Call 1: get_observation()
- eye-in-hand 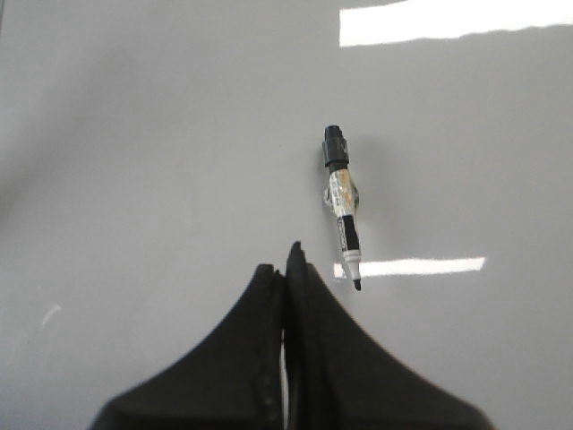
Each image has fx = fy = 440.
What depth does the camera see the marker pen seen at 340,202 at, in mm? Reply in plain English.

In this image, the depth of the marker pen seen at 340,202 is roughly 355 millimetres.

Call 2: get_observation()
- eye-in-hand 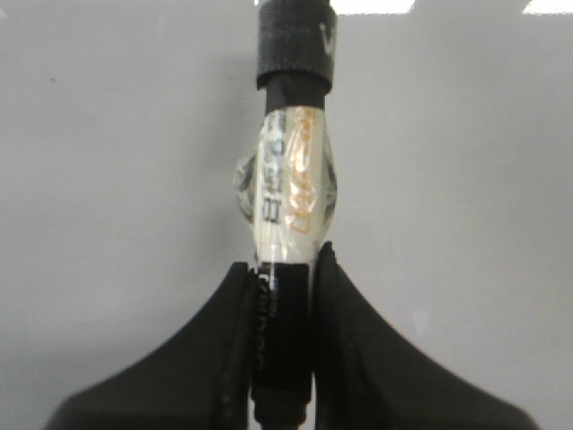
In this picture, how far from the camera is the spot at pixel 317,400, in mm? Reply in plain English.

From where the picture was taken, the spot at pixel 317,400 is about 104 millimetres away.

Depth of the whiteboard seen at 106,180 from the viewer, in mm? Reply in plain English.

The camera is separated from the whiteboard seen at 106,180 by 169 millimetres.

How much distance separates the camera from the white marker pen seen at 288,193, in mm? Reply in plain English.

From the viewpoint of this photo, the white marker pen seen at 288,193 is 110 millimetres away.

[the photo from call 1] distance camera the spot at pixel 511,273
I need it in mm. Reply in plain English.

Along the camera's viewing axis, the spot at pixel 511,273 is 358 millimetres out.

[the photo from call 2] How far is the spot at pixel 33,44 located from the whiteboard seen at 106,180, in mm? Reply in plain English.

The segment joining the spot at pixel 33,44 and the whiteboard seen at 106,180 has a length of 52 millimetres.

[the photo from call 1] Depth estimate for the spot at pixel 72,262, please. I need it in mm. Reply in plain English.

Measured from the camera, the spot at pixel 72,262 is 381 millimetres away.

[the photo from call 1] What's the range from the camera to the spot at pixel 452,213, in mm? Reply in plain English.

The depth of the spot at pixel 452,213 is 374 millimetres.

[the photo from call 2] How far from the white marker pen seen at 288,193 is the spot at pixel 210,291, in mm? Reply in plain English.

In the real scene, the spot at pixel 210,291 and the white marker pen seen at 288,193 are separated by 94 millimetres, point to point.

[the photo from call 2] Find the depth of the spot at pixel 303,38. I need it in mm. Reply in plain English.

The distance from the camera to the spot at pixel 303,38 comes out to 113 millimetres.

